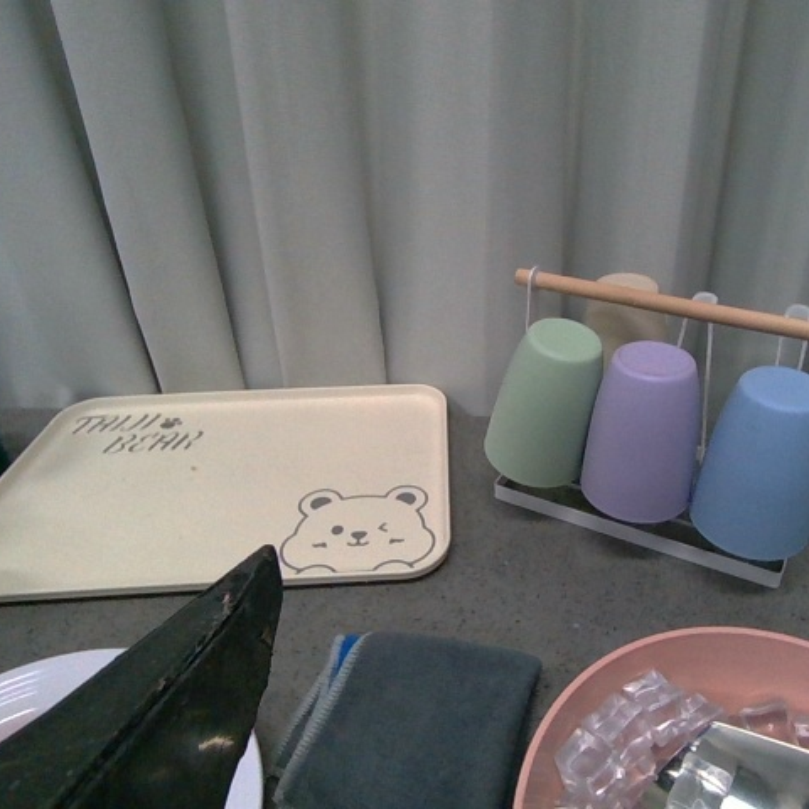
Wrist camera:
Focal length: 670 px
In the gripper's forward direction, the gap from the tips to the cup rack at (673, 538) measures 12.1 in.
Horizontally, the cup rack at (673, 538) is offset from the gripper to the right.
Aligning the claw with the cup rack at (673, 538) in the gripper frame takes 5.0 in to the right and 10.2 in down.
